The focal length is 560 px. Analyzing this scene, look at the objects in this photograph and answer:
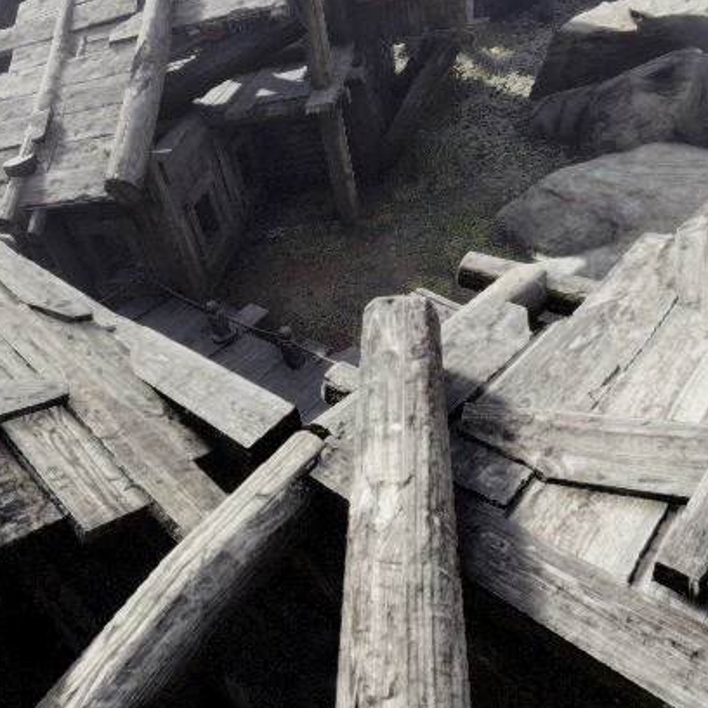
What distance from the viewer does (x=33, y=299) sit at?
13.1ft

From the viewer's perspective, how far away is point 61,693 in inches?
81.9

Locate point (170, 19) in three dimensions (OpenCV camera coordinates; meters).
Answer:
(-3.05, -5.50, 8.83)

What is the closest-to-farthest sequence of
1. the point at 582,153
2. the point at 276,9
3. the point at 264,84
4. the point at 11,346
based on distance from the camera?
the point at 11,346, the point at 276,9, the point at 264,84, the point at 582,153

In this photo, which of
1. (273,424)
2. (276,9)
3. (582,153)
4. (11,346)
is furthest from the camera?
(582,153)

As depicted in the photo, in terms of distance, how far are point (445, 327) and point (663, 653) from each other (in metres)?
2.18

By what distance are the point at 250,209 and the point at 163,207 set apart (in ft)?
12.4

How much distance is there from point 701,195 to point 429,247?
4.03m

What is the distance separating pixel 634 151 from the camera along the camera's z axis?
10.5 m

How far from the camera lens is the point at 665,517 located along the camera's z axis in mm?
2472

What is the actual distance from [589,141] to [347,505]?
37.4 feet

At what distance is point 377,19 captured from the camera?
35.9 feet

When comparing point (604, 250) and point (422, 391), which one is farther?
point (604, 250)

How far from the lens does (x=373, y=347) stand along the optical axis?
9.25 ft

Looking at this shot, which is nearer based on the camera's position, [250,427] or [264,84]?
[250,427]

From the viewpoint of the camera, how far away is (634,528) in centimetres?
243

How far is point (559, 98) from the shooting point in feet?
40.8

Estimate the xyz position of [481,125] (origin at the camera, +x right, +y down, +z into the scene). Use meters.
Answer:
(2.99, -5.53, 14.00)

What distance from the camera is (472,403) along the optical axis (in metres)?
3.04

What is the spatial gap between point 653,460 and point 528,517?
2.10 feet

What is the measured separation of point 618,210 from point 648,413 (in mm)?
7048

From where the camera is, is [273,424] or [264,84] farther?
[264,84]

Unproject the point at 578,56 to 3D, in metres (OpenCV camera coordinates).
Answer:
(4.79, -6.48, 12.86)
